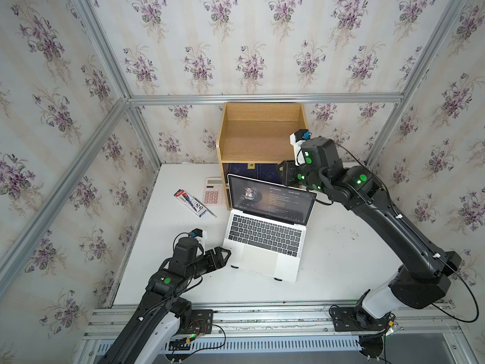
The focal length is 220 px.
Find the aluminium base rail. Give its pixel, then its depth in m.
(295, 328), 0.739 m
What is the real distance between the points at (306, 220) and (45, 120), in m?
0.85
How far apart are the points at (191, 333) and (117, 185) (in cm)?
63.8
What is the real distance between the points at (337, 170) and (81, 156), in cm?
76.2
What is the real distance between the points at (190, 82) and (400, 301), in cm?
101.3
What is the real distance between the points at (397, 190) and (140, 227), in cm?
120.9
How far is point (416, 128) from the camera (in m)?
0.94
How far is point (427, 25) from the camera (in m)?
0.79
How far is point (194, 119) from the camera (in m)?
1.07
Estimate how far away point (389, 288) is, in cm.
51.2
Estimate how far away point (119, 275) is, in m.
0.89
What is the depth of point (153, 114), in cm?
104.9
